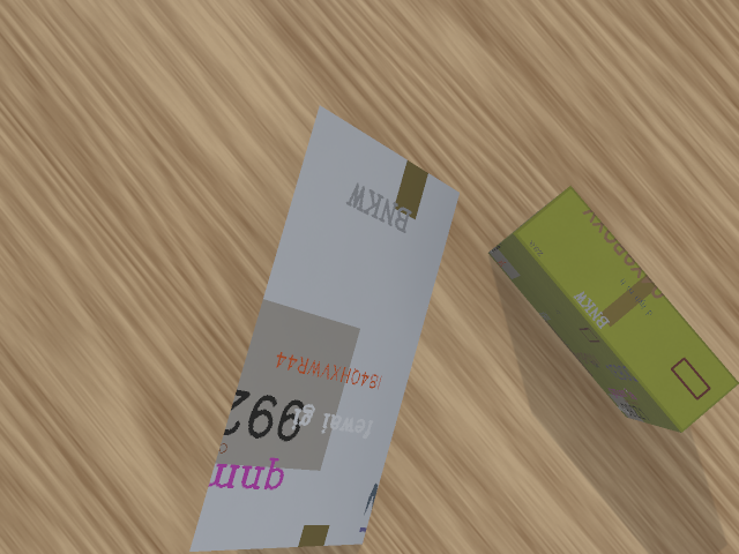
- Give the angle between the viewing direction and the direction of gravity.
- Roughly 4 degrees.
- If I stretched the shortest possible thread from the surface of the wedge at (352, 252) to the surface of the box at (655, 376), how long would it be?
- Roughly 1.5 cm.
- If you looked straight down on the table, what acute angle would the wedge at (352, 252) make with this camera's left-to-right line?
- Roughly 74 degrees.
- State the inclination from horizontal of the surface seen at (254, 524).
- Roughly 55 degrees.
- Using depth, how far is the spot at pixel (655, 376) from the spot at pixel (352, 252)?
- Roughly 9.5 cm.
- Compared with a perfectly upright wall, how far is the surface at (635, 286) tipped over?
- Roughly 90 degrees.
